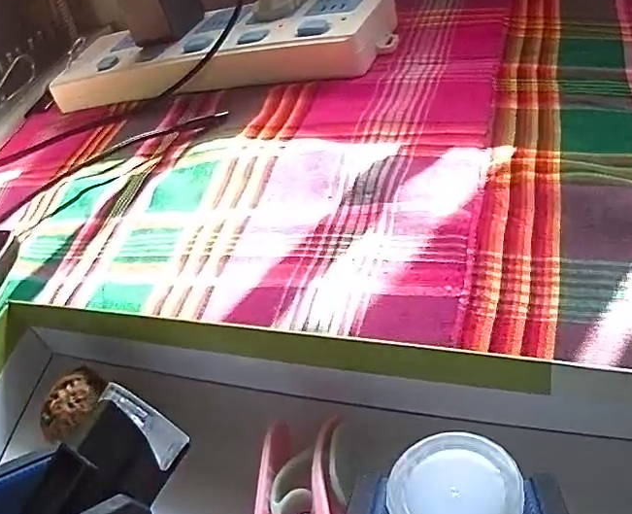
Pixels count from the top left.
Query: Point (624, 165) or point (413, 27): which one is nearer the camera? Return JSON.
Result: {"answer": "point (624, 165)"}
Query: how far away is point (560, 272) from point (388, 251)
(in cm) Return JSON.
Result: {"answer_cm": 6.4}
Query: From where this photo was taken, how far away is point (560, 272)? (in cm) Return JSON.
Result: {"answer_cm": 19.4}
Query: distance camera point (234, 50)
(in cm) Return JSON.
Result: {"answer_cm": 34.4}
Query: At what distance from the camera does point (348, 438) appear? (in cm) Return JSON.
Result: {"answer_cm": 17.1}
